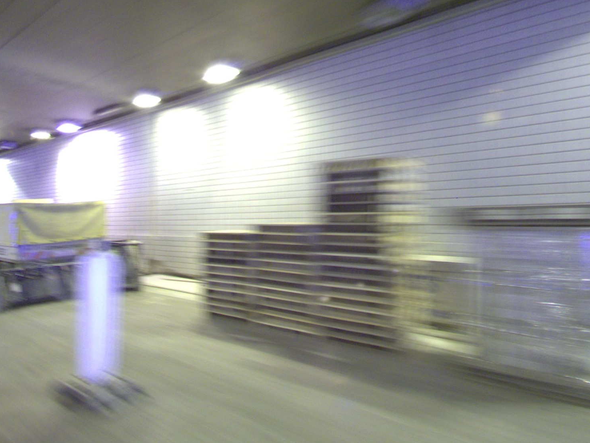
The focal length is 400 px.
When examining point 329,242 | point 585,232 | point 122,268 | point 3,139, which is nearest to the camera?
point 585,232

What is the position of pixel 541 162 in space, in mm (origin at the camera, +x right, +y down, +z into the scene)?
(3107, -726, 5244)

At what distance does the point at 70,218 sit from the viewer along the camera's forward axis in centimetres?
869

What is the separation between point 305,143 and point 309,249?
2669 mm

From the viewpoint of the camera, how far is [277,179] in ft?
25.6

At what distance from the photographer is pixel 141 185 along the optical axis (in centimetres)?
1053

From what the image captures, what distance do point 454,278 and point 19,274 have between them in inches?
292

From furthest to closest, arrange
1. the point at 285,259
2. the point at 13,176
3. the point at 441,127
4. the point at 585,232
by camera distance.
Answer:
the point at 13,176
the point at 441,127
the point at 285,259
the point at 585,232

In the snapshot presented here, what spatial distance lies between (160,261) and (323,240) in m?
6.10

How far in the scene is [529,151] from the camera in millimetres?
5301

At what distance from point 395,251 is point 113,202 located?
926cm

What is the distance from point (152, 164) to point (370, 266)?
7.61 meters

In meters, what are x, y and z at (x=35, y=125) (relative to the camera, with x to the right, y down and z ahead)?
(-8.06, -2.90, 11.91)

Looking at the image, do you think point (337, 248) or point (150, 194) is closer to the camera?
point (337, 248)

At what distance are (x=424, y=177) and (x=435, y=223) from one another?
691mm

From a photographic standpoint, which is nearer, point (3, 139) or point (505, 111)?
point (505, 111)

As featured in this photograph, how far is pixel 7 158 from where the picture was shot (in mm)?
16019

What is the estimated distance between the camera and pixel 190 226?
9.34m

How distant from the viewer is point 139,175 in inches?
417

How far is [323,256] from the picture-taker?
187 inches

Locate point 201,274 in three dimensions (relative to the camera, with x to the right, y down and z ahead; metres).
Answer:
(-2.12, 1.18, 8.99)

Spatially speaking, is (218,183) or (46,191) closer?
(218,183)

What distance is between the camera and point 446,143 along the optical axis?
19.5 feet
